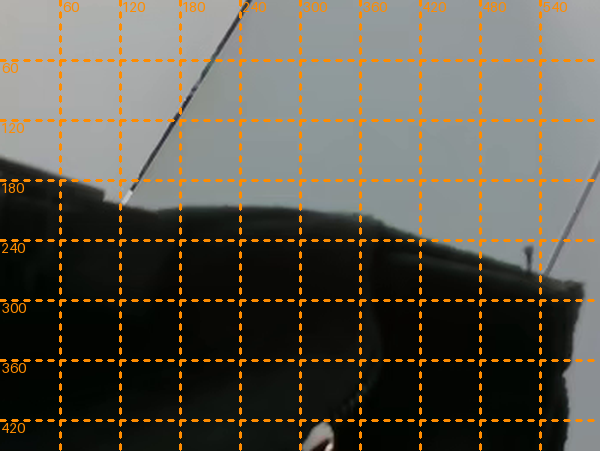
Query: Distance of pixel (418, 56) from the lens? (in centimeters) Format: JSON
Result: {"result_cm": 83.3}
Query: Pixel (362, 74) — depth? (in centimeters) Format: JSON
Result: {"result_cm": 85.4}
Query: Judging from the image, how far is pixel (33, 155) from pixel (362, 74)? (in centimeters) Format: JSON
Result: {"result_cm": 27.2}
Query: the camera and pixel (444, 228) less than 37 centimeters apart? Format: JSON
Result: {"result": false}
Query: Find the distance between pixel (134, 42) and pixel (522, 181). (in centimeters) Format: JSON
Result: {"result_cm": 36.2}
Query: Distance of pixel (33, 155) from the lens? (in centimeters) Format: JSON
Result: {"result_cm": 85.6}
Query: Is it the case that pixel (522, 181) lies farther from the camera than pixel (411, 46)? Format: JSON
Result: {"result": false}
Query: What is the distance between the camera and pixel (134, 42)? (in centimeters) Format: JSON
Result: {"result_cm": 90.1}
